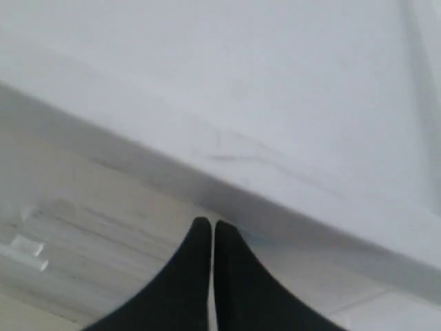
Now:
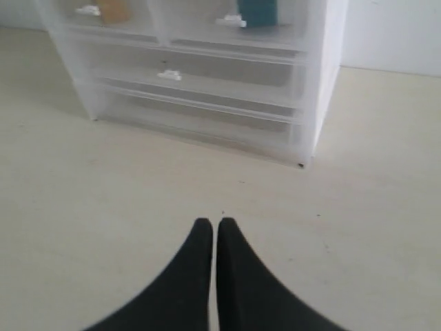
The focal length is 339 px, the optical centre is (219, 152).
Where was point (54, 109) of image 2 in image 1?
out of view
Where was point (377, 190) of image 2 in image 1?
out of view
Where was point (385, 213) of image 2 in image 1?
out of view
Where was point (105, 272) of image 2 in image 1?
out of view
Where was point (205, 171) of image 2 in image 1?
out of view
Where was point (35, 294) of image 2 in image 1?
out of view
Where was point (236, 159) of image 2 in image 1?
out of view
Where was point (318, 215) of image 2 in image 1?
out of view
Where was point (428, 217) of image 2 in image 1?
out of view
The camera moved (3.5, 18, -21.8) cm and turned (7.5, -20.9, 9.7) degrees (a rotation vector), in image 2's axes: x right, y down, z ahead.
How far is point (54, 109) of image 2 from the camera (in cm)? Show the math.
In image 1: out of view, so can't triangulate
Estimated depth ~ 60.4 cm
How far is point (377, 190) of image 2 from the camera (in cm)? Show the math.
In image 1: out of view, so can't triangulate
Estimated depth ~ 39.4 cm
